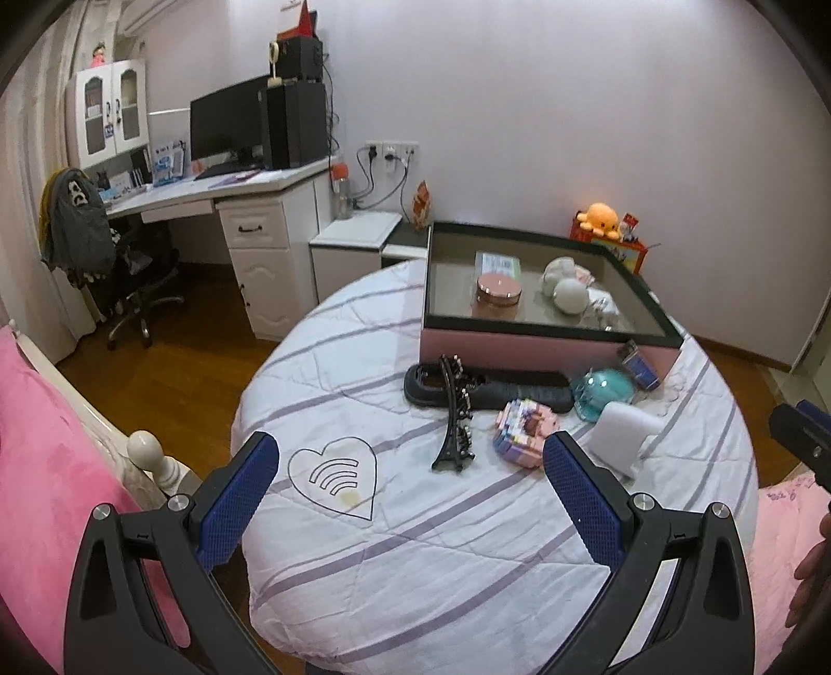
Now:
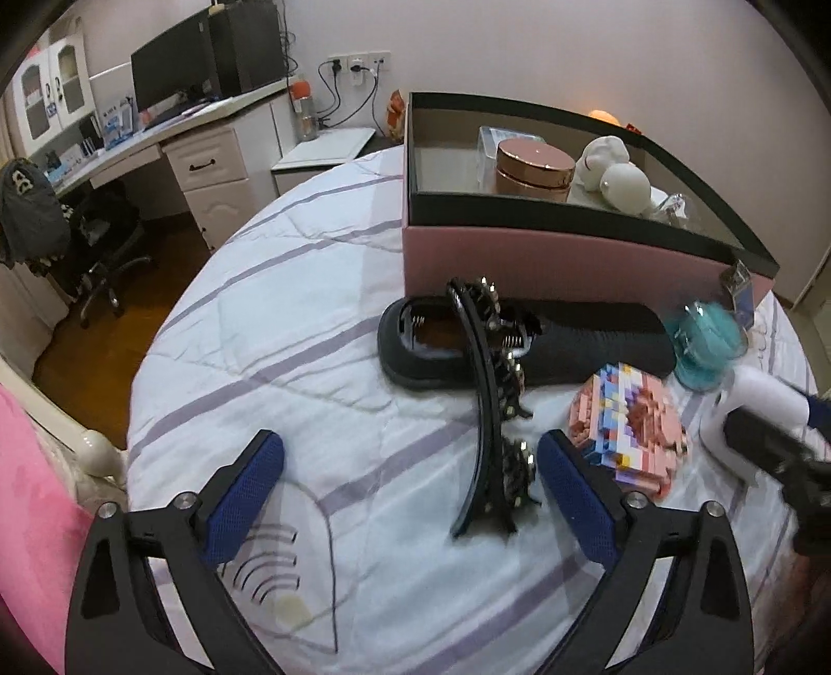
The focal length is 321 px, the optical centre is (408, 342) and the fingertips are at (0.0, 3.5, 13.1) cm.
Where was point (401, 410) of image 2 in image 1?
[413, 414]
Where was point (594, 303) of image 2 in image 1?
[523, 371]
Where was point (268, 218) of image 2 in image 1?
[337, 305]
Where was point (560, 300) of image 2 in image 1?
[503, 369]
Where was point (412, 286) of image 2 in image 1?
[423, 357]
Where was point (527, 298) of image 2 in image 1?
[484, 367]
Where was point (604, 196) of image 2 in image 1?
[554, 301]
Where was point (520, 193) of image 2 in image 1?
[487, 309]
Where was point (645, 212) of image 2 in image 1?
[584, 309]
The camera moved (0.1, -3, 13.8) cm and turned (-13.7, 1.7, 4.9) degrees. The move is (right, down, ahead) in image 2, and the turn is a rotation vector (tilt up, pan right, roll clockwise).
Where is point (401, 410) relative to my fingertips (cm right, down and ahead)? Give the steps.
Match in image 1: (413, 414)
Lens distortion: small
With the camera's turn undone = (413, 414) rotated by (13.7, -1.7, -4.9) degrees = (406, 336)
Shift in y = 336 - 410 = -74 px
Pixels from centre = 336 - 342 = -6 px
Depth = (focal length · move down - pixels from centre · move ahead) / shift = (321 · (-3) - (-6) · 13.8) / (-74) = (-963 - (-82.8)) / (-74) = -880.2 / (-74) = 11.9 cm
Right of the camera = (x - centre x) · depth / focal length = (401 - 408) · 11.9 / 321 = -0.3 cm
Down from the camera = (y - centre y) · depth / focal length = (410 - 342) · 11.9 / 321 = 2.5 cm
From the fingertips = (right, down, depth) - fingertips = (-0.3, 2.5, 11.9) - (0.0, 3.5, 13.1) = (-0.3, -1.0, -1.2) cm
If I closed now, would that point be between the fingertips? maybe
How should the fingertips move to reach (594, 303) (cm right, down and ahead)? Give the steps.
Match in image 1: (523, 371)
Lens distortion: too large to triangulate
Depth ≈ 14.1 cm
Right of the camera ≈ 9.4 cm
Down from the camera ≈ -1.9 cm
From the fingertips = (right, down, depth) - fingertips = (9.4, -1.9, 14.1) - (0.0, 3.5, 13.1) = (9.4, -5.4, 1.0) cm
If I closed now, would that point be between the fingertips? no
